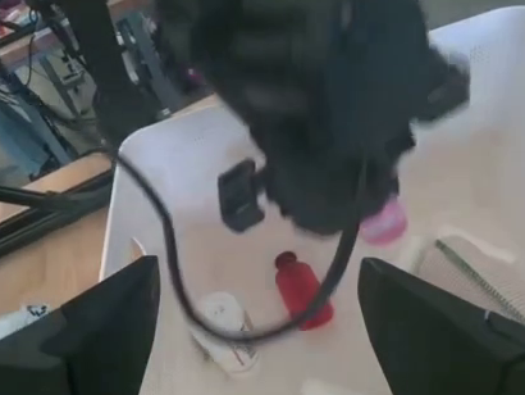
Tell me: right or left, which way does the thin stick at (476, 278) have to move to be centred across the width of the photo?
left
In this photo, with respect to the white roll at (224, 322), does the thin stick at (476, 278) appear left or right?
right
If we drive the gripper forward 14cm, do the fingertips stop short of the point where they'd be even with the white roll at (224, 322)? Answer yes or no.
yes
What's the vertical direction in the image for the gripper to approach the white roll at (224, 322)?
down
